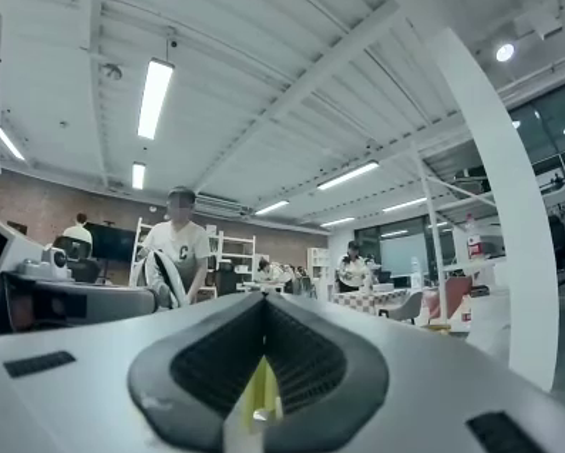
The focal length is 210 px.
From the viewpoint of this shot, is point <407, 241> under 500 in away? Yes.
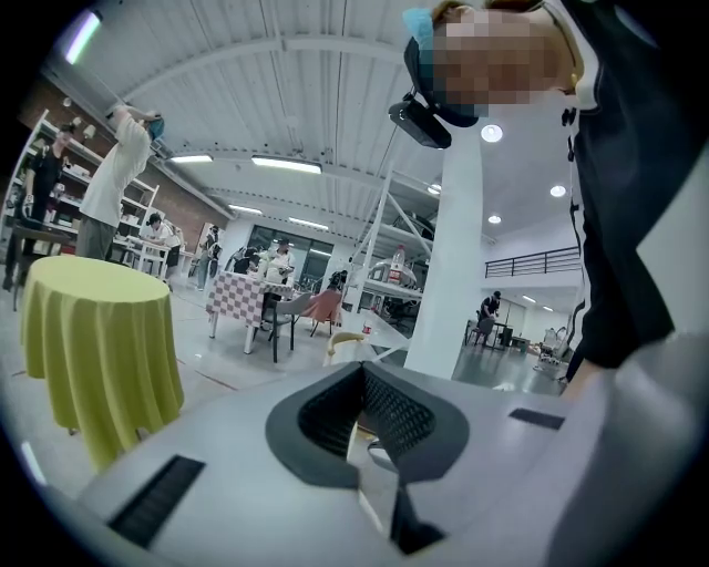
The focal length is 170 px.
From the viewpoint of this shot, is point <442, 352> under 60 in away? Yes.
